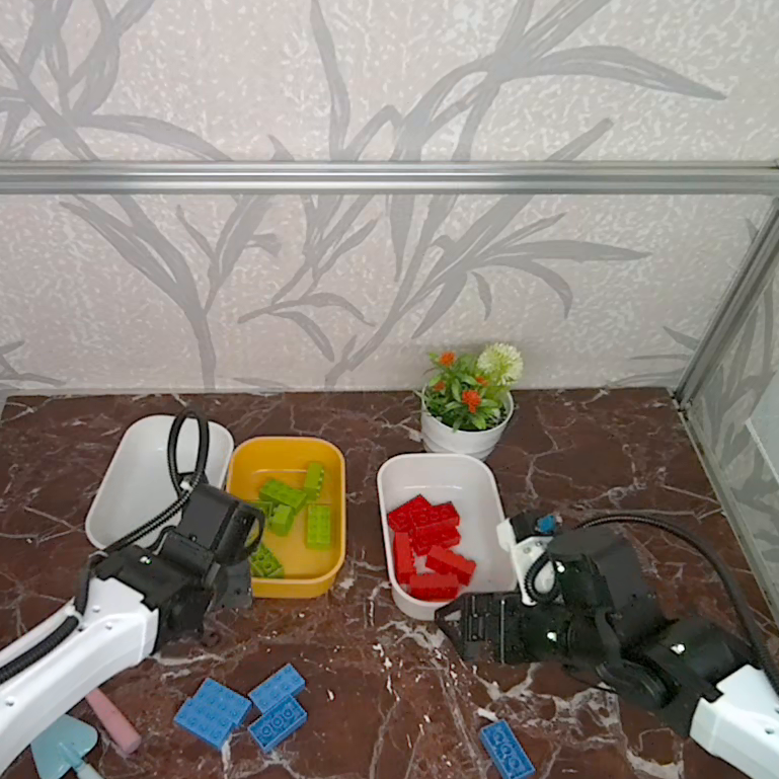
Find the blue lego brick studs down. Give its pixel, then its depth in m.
(279, 721), 0.870 m
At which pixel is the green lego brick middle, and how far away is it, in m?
(320, 534), 1.033 m
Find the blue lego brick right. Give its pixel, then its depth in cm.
(510, 758), 84.3 cm
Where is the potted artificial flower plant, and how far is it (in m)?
(466, 403), 1.017 m
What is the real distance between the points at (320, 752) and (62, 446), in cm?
61.5
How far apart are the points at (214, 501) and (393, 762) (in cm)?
41.2
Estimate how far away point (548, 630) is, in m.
0.677
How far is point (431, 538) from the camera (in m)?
1.023
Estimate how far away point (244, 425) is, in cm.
119.7
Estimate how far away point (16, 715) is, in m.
0.470
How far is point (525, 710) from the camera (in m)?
0.896
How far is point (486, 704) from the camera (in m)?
0.904
